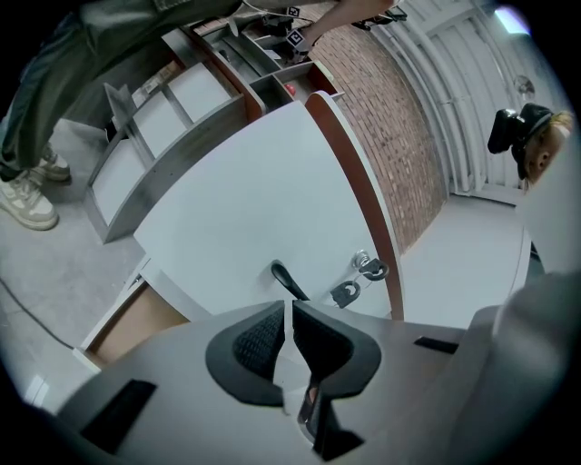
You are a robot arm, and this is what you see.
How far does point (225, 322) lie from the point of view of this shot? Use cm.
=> Point (225, 322) sits about 6.7 centimetres away.
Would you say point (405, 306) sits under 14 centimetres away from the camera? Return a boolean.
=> False
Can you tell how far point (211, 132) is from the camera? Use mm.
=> 336 millimetres.
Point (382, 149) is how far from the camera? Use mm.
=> It's 818 millimetres away.
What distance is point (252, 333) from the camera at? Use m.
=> About 0.066 metres.
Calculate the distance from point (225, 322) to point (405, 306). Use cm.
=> ~48.3 centimetres
